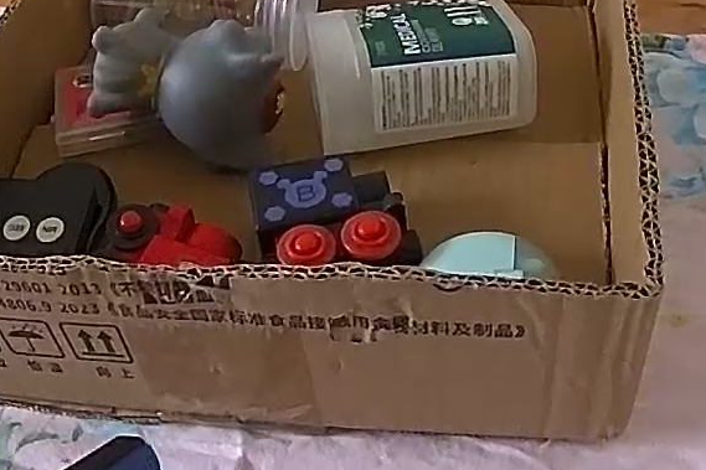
Query: Is the white bottle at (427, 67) less than 0.1 meters wide?
Result: yes
Query: Is the cardboard box at (344, 347) located up or down from the white bottle, as seen in the picture?
Result: down
